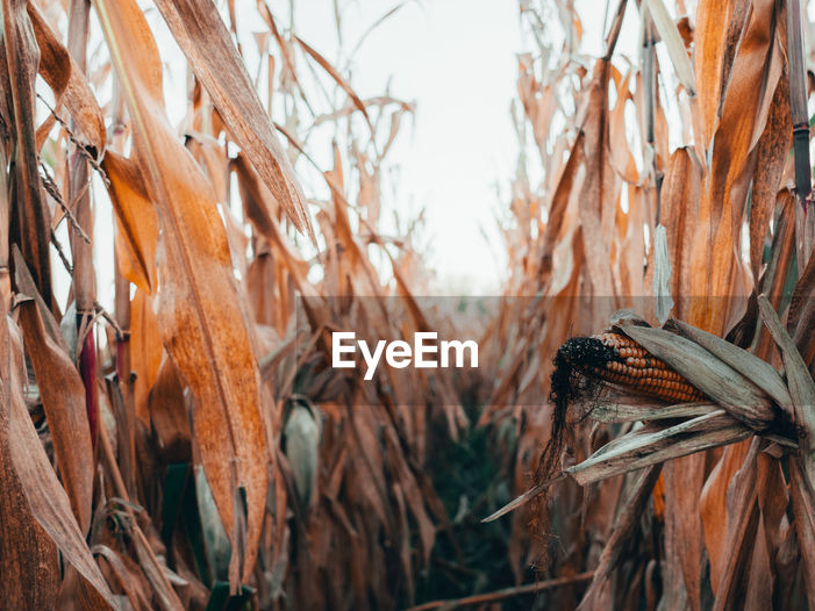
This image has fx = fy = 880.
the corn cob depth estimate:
0.558 meters
